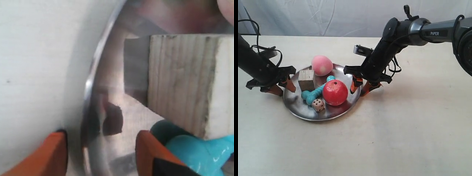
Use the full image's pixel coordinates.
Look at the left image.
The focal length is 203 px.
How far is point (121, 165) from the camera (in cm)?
13.3
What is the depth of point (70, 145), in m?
0.12
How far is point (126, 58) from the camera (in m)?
0.12
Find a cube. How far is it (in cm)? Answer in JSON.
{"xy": [180, 83], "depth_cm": 10.7}
